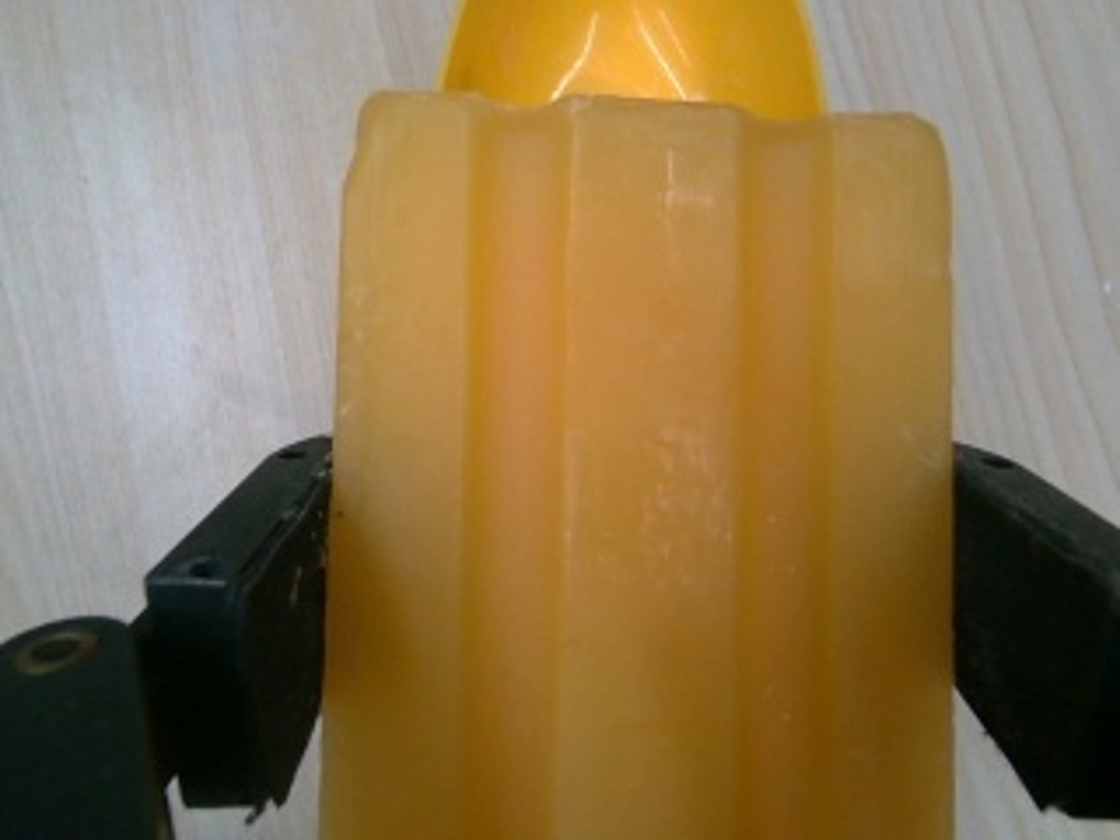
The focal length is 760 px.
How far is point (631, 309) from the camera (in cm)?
8.0
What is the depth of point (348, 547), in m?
0.082
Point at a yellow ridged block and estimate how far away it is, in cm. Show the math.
Position in the image: (642, 544)
Edges: (337, 467), (950, 467)
Apparent span = 950 - 337 = 613 px
Real span ~ 6.7 cm
Depth = focal length * real span / apparent span = 760 * 6.7 / 613 = 8.3 cm
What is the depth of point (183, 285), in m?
0.192
